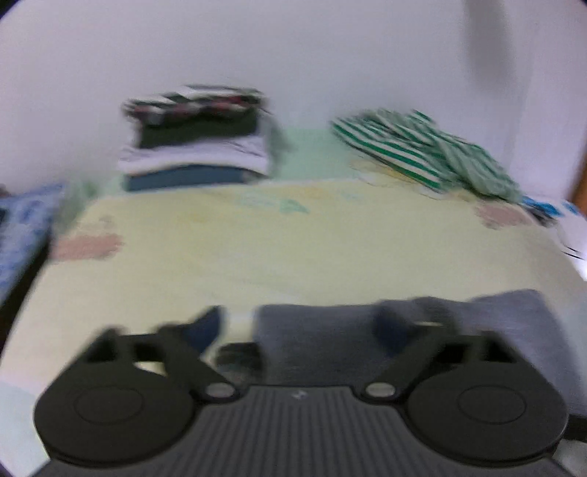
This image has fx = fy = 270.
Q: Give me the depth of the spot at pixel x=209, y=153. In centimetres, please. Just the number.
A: 36.4
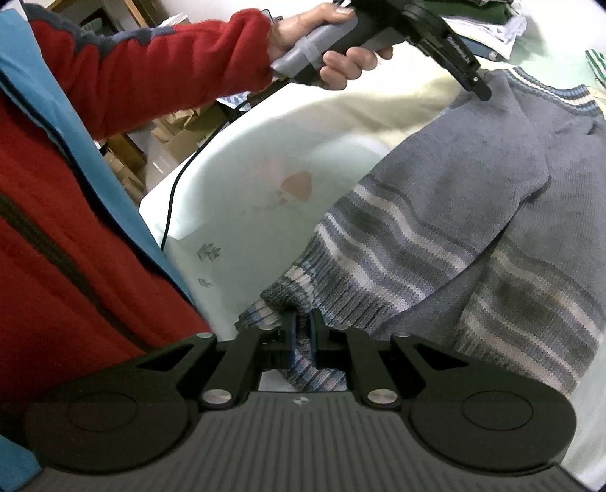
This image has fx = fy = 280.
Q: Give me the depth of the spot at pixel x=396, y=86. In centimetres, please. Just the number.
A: 34.2
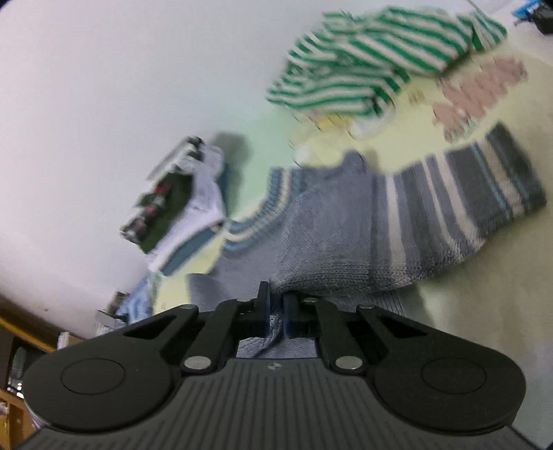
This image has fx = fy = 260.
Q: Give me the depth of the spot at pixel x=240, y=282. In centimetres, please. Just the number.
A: 29.9
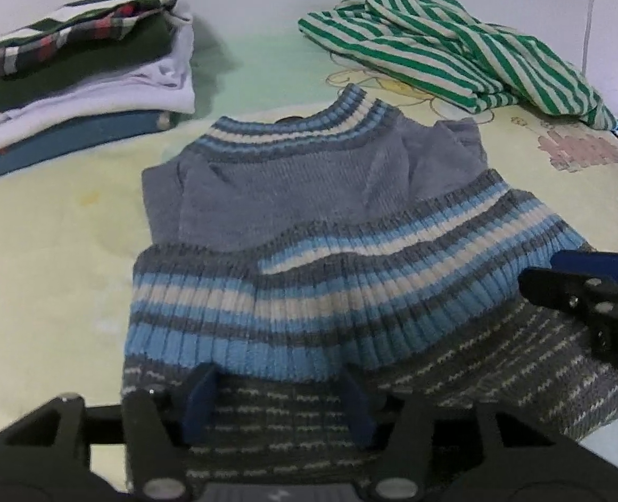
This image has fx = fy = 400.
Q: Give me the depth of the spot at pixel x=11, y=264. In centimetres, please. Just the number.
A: 24.2
